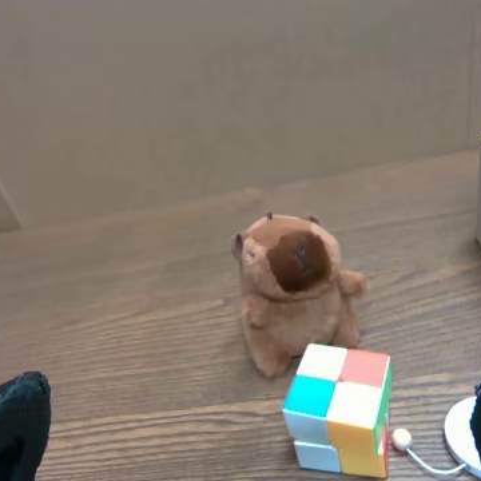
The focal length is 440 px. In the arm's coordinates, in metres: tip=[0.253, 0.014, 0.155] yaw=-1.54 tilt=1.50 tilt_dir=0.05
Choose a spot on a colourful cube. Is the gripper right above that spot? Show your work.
Colourful cube: at (341, 409)
Where the gripper would land: below the picture
Gap right in the picture ≈ 0.019 m
Gap up in the picture ≈ 0.084 m
Picture right, in the arm's axes = (cos(yaw), sin(yaw)) = (cos(-1.54), sin(-1.54)) = (0.031, -1.000)
Picture up, in the arm's axes = (-sin(yaw), cos(yaw)) = (1.000, 0.031)
Move = gap right · picture right + gap up · picture up = 0.019 · (0.031, -1.000) + 0.084 · (1.000, 0.031) = (0.085, -0.016) m
New position = tip + move = (0.253, 0.014) + (0.085, -0.016) = (0.338, -0.002) m
Distance to move = √(0.085² + (-0.016)²) = 0.086 m
Lined up (within 0.02 m)? 0.086 ≥ 0.02, so no
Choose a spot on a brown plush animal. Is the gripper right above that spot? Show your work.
Brown plush animal: at (294, 289)
Where the gripper would land: below the picture
Gap right in the picture ≈ 0.002 m
Gap up in the picture ≈ 0.158 m
Picture right, in the arm's axes = (cos(yaw), sin(yaw)) = (cos(-1.54), sin(-1.54)) = (0.031, -1.000)
Picture up, in the arm's axes = (-sin(yaw), cos(yaw)) = (1.000, 0.031)
Move = gap right · picture right + gap up · picture up = 0.002 · (0.031, -1.000) + 0.158 · (1.000, 0.031) = (0.158, 0.003) m
New position = tip + move = (0.253, 0.014) + (0.158, 0.003) = (0.411, 0.017) m
Distance to move = √(0.158² + 0.003²) = 0.158 m
Lined up (within 0.02 m)? 0.158 ≥ 0.02, so no
